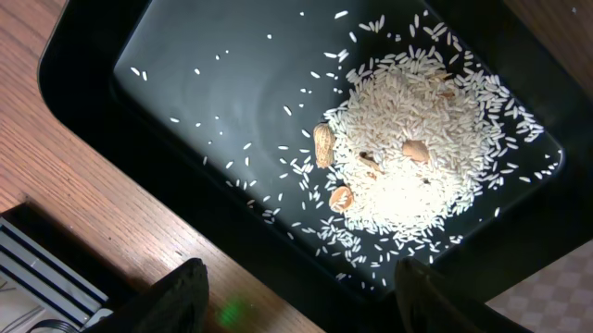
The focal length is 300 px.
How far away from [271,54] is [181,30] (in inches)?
2.21

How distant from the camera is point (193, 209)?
0.606 ft

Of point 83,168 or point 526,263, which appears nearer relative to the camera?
point 526,263

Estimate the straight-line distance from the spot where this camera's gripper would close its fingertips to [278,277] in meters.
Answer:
0.106

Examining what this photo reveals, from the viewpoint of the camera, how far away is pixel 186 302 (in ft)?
0.278

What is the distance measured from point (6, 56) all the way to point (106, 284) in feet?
0.598

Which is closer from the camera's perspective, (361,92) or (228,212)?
(361,92)

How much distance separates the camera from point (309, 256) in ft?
0.726

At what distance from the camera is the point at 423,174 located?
0.587 ft

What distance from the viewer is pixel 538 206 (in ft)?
0.594

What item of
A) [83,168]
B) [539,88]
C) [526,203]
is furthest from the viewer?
[83,168]

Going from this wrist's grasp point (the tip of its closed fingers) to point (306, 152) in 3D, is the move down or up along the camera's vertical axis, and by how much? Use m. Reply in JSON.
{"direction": "up", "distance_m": 0.043}

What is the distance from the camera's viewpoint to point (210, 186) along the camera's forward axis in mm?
208

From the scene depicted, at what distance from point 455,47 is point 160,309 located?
17.9 centimetres

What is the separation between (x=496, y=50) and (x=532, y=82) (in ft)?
0.081

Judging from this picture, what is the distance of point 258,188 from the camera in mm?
207

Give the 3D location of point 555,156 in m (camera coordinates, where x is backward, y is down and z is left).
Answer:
(-0.176, -0.006, -0.151)

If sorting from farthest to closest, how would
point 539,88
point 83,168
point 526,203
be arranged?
point 83,168, point 526,203, point 539,88

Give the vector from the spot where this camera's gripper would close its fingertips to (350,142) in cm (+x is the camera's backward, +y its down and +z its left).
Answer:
(-8.9, -4.8, -3.3)

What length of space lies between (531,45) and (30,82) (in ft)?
0.972

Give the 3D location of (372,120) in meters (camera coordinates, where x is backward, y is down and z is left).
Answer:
(-0.177, -0.027, -0.043)

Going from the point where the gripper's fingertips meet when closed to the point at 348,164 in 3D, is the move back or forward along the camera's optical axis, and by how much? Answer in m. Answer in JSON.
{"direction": "forward", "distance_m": 0.094}

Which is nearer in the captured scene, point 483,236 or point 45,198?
point 483,236

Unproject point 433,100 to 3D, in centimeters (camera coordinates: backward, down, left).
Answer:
(-16.9, -3.8, -7.6)

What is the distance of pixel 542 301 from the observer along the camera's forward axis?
21.0 centimetres

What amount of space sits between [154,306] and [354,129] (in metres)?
0.142

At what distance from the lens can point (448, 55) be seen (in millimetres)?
164
